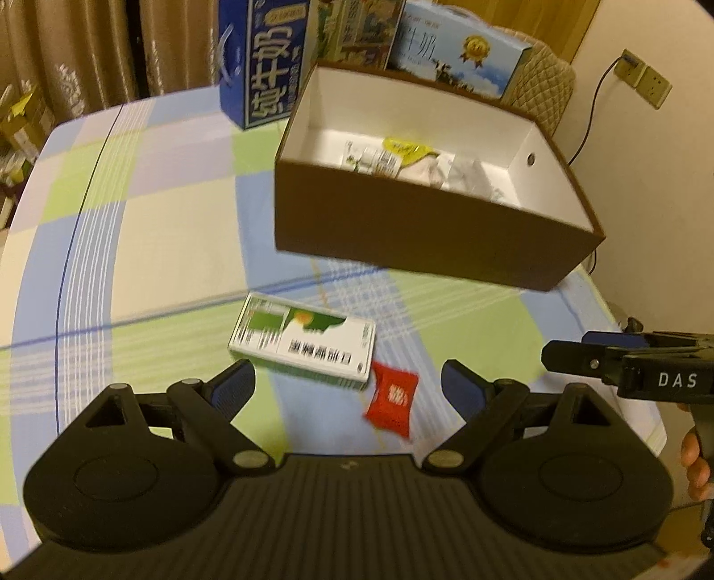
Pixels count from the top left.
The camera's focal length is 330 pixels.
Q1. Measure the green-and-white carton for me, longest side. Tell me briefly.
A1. The overall length of the green-and-white carton works out to 11.4 centimeters.

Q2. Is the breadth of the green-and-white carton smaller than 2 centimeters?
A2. Nope

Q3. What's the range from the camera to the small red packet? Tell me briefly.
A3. The distance between the lens and the small red packet is 25.1 centimeters.

